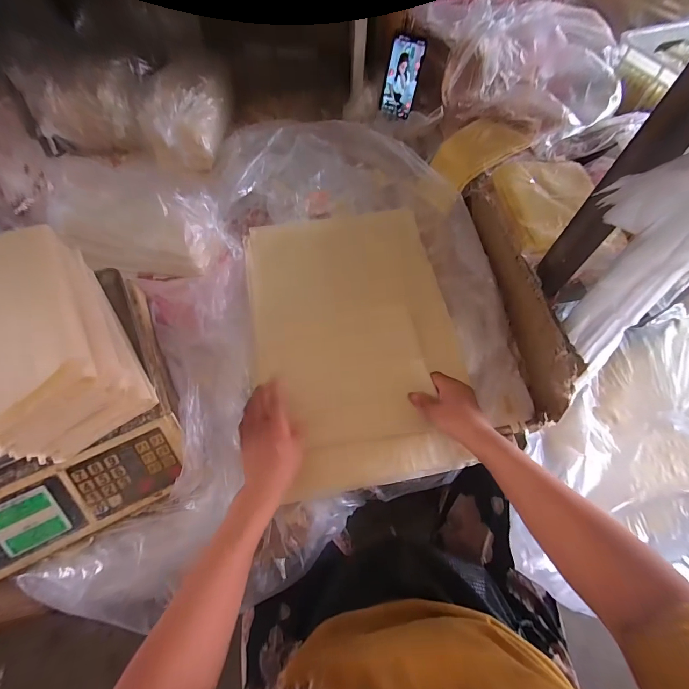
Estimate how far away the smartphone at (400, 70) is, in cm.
72.7
